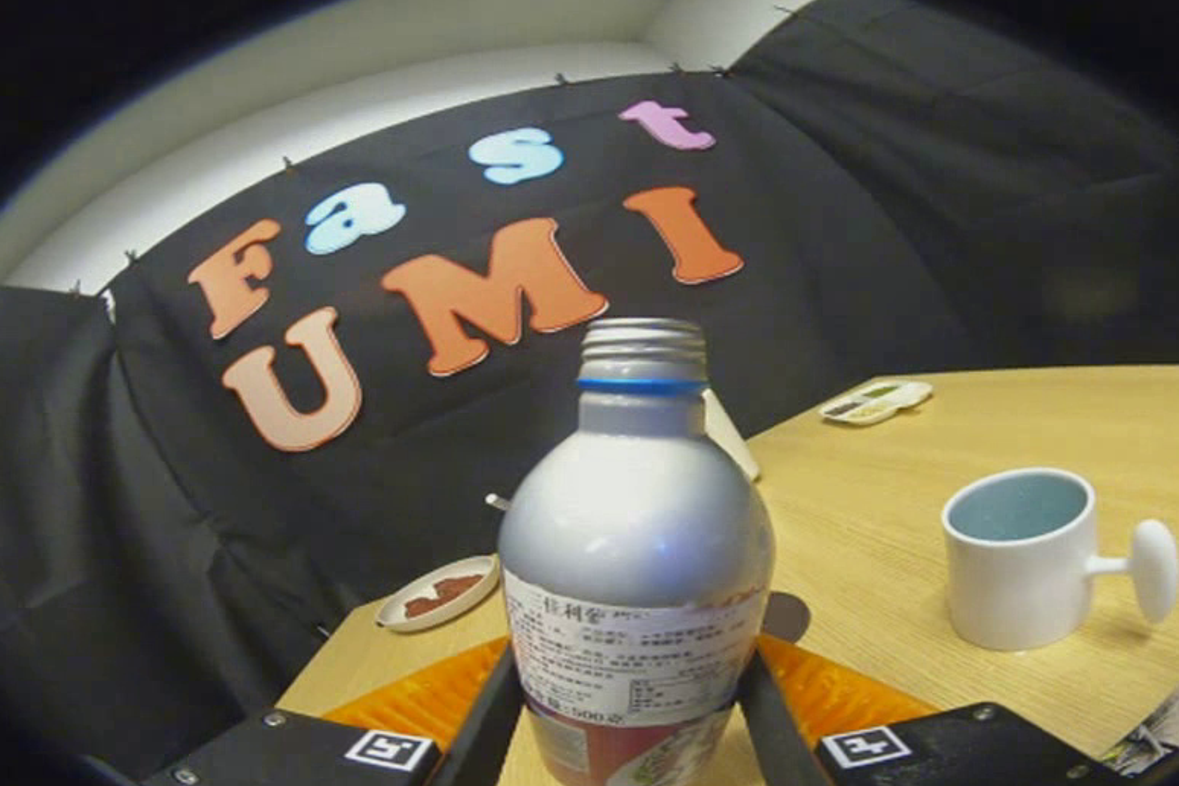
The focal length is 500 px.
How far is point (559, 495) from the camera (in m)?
0.10
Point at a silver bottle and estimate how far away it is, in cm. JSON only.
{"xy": [634, 558], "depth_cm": 8.9}
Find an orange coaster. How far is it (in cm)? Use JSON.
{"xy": [422, 693], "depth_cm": 10.1}
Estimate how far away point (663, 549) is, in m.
0.09
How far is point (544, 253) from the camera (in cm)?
69.6
